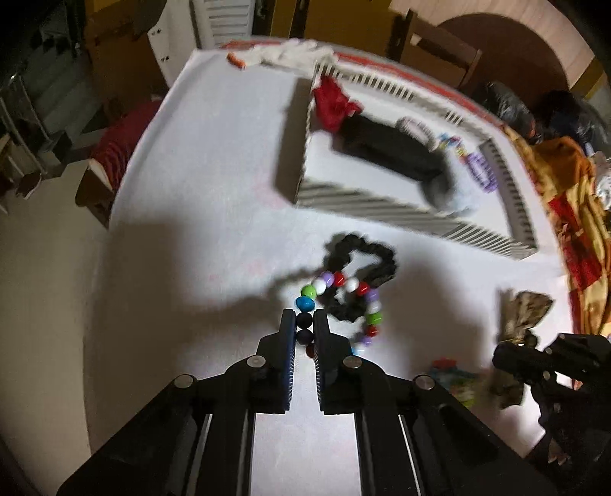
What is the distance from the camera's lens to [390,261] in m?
0.180

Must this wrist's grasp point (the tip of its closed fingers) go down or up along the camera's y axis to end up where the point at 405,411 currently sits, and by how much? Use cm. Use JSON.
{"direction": "down", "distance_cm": 1.9}

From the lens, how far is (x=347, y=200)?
0.170 metres

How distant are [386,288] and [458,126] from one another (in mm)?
328

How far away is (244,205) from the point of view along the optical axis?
0.593ft

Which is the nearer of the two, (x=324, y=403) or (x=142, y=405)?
(x=324, y=403)

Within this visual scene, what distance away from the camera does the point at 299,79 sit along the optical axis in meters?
0.269

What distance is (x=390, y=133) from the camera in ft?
0.663

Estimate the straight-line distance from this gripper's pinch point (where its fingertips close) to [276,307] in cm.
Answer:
3.4

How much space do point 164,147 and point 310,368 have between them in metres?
0.243

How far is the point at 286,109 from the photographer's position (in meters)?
0.235

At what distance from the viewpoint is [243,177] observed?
0.190 metres

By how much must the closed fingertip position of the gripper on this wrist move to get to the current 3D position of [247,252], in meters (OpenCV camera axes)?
(-0.043, -0.038, 0.037)

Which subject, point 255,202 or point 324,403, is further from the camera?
point 255,202

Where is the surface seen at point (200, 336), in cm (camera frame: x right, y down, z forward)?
(-7.1, 5.4, 14.1)

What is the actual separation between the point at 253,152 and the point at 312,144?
5.9 cm

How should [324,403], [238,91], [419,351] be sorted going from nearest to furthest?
[324,403] → [419,351] → [238,91]

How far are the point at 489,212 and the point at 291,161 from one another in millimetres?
272

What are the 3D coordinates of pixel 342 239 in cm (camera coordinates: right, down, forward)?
(2.9, -1.4, 18.6)

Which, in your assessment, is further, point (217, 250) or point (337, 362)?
point (217, 250)

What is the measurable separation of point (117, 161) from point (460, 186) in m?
0.851

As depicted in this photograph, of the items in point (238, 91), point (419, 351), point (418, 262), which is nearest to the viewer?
point (419, 351)

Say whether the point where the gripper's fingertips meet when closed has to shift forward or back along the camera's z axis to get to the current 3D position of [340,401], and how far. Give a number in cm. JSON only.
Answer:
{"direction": "back", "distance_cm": 6.2}

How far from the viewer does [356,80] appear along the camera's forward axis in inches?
10.08

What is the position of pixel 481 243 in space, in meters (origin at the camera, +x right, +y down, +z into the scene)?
(0.193, -0.014, 0.205)

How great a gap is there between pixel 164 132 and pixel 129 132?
66.3 centimetres

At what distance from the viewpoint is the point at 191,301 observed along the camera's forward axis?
14.8 centimetres
